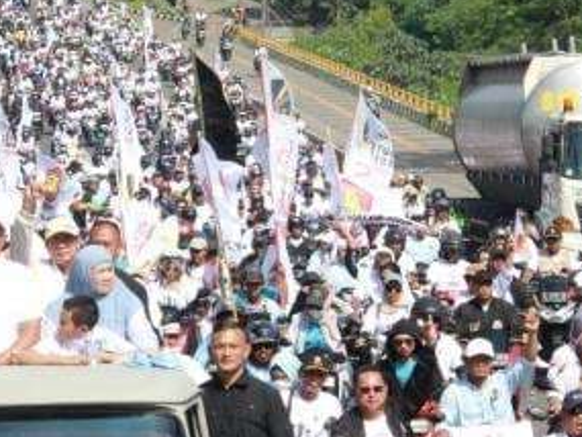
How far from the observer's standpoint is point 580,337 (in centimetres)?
1749

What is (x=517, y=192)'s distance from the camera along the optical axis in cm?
4659

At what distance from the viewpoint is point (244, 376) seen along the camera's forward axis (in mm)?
12568

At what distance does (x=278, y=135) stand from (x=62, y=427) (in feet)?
60.2

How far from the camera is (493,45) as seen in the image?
261 feet

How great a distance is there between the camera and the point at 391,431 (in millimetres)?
14050

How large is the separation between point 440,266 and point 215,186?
2.39 meters

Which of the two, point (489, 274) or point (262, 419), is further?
point (489, 274)

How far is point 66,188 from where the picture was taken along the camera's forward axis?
35.0 m

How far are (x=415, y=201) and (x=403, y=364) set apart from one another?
28831mm

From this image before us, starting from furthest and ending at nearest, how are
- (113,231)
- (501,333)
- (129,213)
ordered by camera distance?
1. (129,213)
2. (501,333)
3. (113,231)

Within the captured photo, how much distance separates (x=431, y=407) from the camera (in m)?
15.8

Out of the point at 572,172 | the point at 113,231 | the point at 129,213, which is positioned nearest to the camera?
the point at 113,231

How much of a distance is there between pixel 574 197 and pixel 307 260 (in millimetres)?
9431

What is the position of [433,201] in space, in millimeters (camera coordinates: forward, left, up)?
(39141, -2117, 257)

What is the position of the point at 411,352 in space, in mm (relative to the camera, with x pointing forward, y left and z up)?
(17468, -795, -883)

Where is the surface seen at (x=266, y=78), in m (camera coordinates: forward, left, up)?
(26.91, 0.25, 1.43)

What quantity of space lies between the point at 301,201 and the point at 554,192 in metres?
11.4

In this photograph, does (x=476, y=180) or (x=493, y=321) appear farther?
(x=476, y=180)

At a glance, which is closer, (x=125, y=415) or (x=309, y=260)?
(x=125, y=415)

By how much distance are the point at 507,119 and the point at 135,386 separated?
35.6 meters

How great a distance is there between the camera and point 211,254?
85.7 ft

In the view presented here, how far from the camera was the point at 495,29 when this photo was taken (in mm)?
79356
